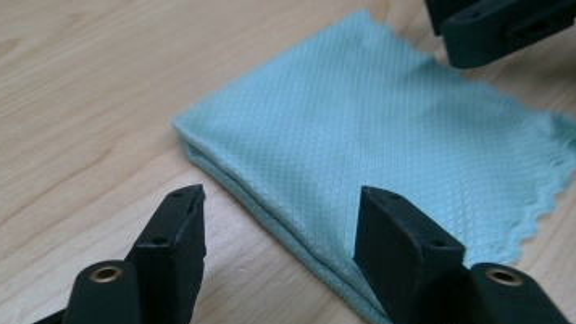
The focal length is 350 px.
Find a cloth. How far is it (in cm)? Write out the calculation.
Location: (352, 115)
Endpoints: (287, 49), (515, 259)
Span in the image = √((515 − 287)² + (259 − 49)²) = 310 px
Physical span ≈ 12.7 cm
Depth = focal length × physical span ÷ span in the image = 350 × 12.7 ÷ 310 = 14.3 cm
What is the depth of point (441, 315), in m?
0.070
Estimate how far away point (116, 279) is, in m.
0.065
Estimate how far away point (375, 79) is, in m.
0.169
